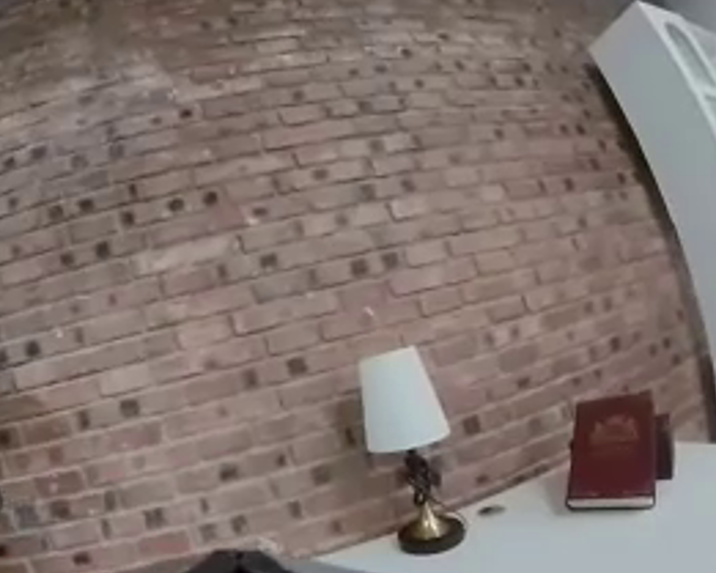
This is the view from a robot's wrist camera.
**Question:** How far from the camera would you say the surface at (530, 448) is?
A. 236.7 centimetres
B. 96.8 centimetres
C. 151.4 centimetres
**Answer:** B

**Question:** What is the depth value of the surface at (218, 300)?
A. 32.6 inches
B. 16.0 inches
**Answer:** A

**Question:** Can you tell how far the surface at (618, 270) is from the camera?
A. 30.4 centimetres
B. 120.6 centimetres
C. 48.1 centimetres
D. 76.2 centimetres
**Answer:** B

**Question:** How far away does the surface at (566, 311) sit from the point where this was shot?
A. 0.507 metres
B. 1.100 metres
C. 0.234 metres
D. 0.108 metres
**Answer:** B

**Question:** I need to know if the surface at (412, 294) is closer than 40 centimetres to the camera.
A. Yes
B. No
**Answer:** B

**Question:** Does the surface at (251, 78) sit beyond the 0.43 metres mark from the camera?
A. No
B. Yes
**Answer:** B

